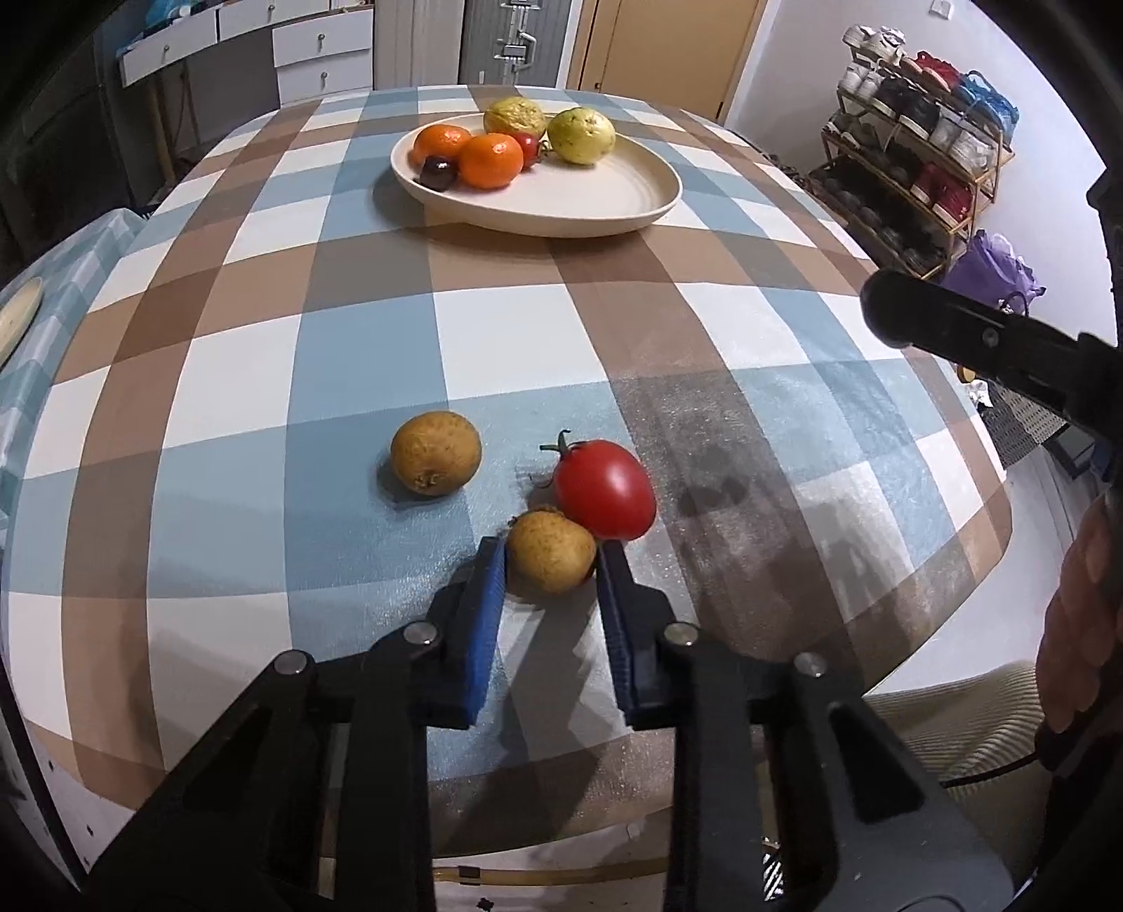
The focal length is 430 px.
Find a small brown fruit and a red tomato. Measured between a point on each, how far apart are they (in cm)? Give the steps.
Small brown fruit: at (552, 551), depth ≈ 11.6 cm
Red tomato: at (606, 488), depth ≈ 12.6 cm
Gap in the image plane ≈ 2.3 cm
Depth gap = 12.6 - 11.6 = 1.0 cm
Straight-line distance = sqrt(gap in the image plane^2 + depth gap^2) = sqrt(2.3^2 + 1.0^2) = 2.5 cm
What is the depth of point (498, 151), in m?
0.23
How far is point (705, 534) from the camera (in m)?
0.15
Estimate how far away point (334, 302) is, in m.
0.18
